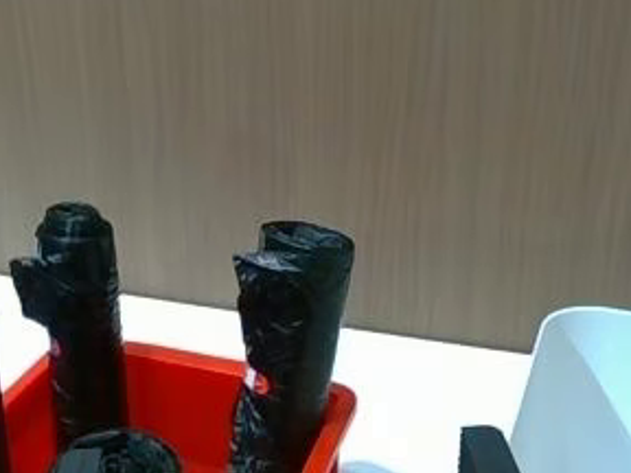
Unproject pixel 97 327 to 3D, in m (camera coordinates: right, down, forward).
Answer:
(-0.113, 0.047, 0.443)

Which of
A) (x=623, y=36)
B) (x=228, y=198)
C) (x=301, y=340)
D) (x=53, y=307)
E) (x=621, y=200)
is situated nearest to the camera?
(x=301, y=340)

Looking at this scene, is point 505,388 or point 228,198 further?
point 228,198

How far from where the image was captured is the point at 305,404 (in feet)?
1.378

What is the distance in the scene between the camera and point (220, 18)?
59.0cm

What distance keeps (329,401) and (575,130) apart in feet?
0.810

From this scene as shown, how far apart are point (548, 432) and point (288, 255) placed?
16.5cm

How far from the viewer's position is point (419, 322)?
25.46 inches

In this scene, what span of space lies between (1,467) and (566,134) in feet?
1.292

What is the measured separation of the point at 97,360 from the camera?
450 mm

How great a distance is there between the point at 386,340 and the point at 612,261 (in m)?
0.168

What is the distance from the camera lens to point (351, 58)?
57.9 centimetres

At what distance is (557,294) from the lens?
0.610 m

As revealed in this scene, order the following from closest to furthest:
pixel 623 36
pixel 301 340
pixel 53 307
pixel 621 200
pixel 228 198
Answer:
pixel 301 340 < pixel 53 307 < pixel 623 36 < pixel 621 200 < pixel 228 198

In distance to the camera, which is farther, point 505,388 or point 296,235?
point 505,388

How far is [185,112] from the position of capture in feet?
2.055

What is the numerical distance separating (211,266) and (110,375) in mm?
222

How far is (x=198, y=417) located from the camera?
49.1 centimetres

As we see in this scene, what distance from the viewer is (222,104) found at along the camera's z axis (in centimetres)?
61.6

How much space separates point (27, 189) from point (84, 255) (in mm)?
291

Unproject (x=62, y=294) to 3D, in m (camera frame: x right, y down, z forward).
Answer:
(-0.128, 0.029, 0.431)

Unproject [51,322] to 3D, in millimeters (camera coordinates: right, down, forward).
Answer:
(-136, 44, 440)
